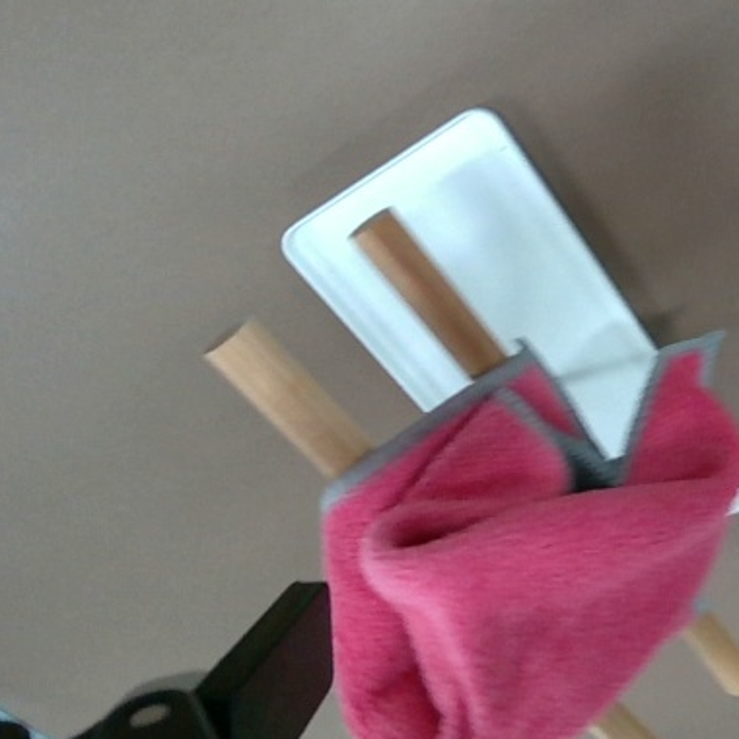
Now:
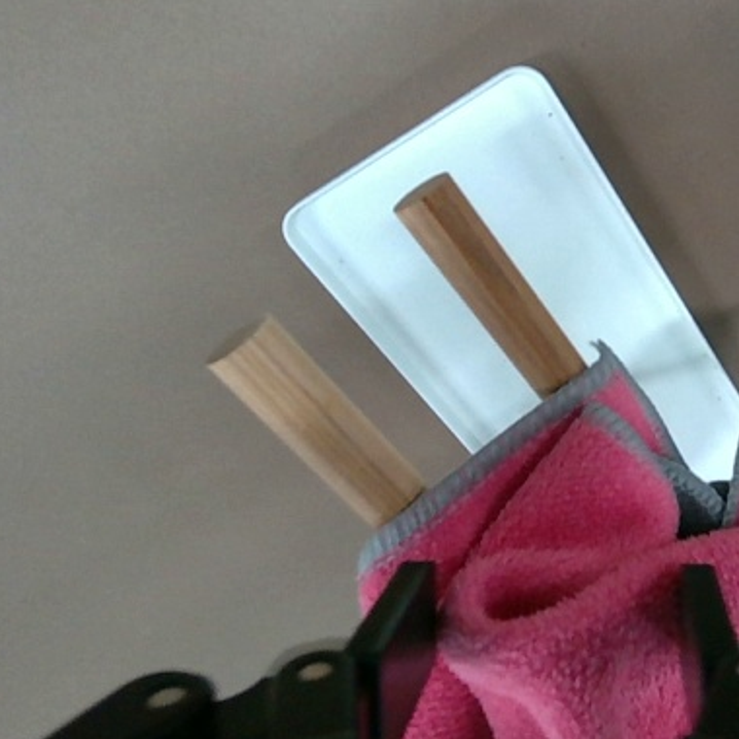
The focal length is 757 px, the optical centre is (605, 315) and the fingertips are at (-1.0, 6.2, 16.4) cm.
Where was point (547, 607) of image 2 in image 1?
[436, 539]
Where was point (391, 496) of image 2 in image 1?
[344, 456]
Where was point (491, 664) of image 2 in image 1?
[393, 579]
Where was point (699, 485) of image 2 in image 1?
[594, 455]
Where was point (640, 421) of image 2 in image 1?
[545, 402]
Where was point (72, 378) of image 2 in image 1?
[114, 370]
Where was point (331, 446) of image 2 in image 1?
[298, 416]
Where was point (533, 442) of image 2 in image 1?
[456, 417]
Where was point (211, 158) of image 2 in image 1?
[224, 187]
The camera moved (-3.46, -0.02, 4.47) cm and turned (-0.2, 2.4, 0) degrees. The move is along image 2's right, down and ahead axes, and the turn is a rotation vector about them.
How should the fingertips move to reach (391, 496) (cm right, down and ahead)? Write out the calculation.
Same point in image 1: (344, 456)
Lens distortion: small
With the camera's turn undone = (344, 456) rotated by (0.2, -2.4, 0) degrees = (308, 455)
Disparity in x = 308 − 391 = -83 px
Pixels from centre = 308 − 605 = -297 px
Depth = (focal length × move right − pixels from centre × move ahead) ÷ disparity = (757 × (-3.46) − (-297) × 4.47) ÷ (-83) = (-2619.22 − (-1327.59)) ÷ (-83) = -1291.63 ÷ (-83) = 15.6 cm
Right of the camera = (x − centre x) × depth ÷ focal length = (391 − 605) × 15.6 ÷ 757 = -4.4 cm
Down from the camera = (y − centre y) × depth ÷ focal length = (496 − 315) × 15.6 ÷ 757 = 3.7 cm
From the fingertips = (right, down, depth) − fingertips = (-4.4, 3.7, 15.6) − (-1.0, 6.2, 16.4) = (-3.4, -2.5, -0.8) cm
Between the fingers? no
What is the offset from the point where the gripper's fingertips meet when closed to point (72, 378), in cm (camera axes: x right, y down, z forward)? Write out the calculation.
Same point in image 1: (114, 370)
Lens distortion: small
With the camera's turn undone = (114, 370) rotated by (0.2, -2.4, 0) degrees = (68, 369)
Disparity in y = 369 − 378 = -9 px, too small to triangulate
Depth ≈ 28.3 cm
Right of the camera ≈ -20.2 cm
Down from the camera ≈ 2.4 cm
From the fingertips = (right, down, depth) − fingertips = (-20.2, 2.4, 28.3) − (-1.0, 6.2, 16.4) = (-19.2, -3.8, 11.9) cm
Between the fingers? no
